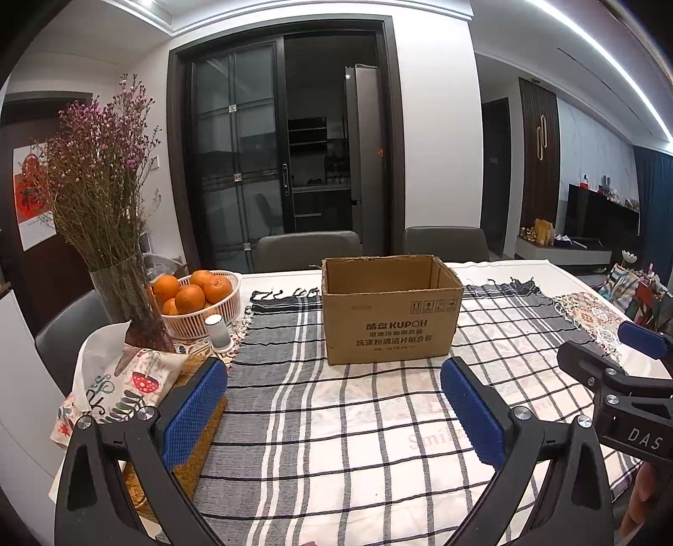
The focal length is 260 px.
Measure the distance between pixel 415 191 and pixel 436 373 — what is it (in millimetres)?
1381

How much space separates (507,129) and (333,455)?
3511 mm

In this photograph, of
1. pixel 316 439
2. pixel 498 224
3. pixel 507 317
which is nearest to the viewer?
pixel 316 439

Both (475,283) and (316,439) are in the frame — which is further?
(475,283)

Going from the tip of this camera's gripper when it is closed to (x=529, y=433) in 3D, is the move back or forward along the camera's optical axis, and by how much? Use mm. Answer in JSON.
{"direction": "back", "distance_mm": 79}

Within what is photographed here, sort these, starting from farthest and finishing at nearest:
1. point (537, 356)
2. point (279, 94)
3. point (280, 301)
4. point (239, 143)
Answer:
point (239, 143), point (279, 94), point (280, 301), point (537, 356)

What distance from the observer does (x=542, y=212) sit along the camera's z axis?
222.5cm

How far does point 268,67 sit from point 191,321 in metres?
1.68

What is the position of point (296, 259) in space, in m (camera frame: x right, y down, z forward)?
(-0.125, -0.090, 0.872)

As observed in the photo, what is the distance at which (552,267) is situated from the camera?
0.79 m

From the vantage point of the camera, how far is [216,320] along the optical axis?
47.6 cm

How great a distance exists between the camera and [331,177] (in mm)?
3531

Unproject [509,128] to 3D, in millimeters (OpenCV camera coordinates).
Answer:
(2093, -1871, 2114)

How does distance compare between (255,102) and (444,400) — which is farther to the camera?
(255,102)

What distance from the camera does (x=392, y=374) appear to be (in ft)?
1.38

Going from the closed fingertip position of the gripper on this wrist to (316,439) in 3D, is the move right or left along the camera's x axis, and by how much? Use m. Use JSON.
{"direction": "left", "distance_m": 0.024}

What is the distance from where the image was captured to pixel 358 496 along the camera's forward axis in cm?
23.2

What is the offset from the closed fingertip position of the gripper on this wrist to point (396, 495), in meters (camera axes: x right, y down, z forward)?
(0.076, 0.218, 0.097)

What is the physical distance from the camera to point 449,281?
0.44m

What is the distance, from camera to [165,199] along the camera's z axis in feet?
4.84

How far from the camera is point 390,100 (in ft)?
4.18

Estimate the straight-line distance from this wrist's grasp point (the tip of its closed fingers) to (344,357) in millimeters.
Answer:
327

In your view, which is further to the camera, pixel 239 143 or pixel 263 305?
pixel 239 143

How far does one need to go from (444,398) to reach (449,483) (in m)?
0.15

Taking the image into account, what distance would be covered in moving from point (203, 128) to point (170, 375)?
176.7cm

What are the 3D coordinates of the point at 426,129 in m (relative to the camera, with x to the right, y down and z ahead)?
(0.582, -0.983, 1.336)

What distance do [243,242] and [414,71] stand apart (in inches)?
66.10
